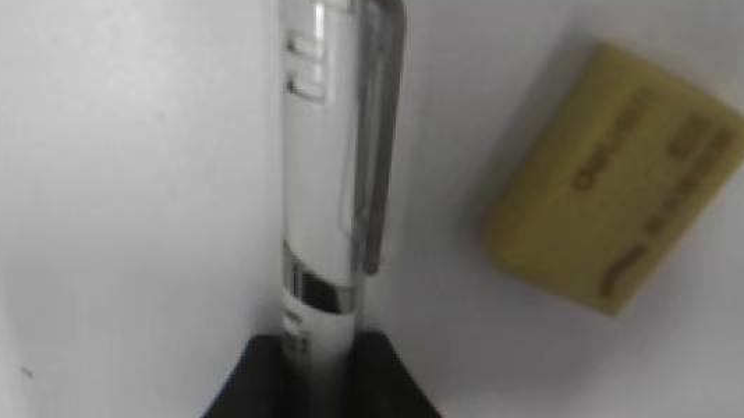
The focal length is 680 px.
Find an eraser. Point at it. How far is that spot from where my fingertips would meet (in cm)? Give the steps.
Where the fingertips would meet: at (321, 391), depth ~ 12.1 cm
Eraser: at (638, 148), depth ~ 8.3 cm
Forward = object depth - fingertip depth = 8.3 - 12.1 = -3.8 cm
Right of the fingertips ~ 3.9 cm
Down from the fingertips ~ -3.7 cm
Distance = sqrt(forward**2 + right**2 + down**2) = sqrt((-3.8)**2 + 3.9**2 + (-3.7)**2) = 6.6 cm
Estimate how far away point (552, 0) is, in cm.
8.4
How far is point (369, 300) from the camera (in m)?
0.106
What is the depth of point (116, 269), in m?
0.102
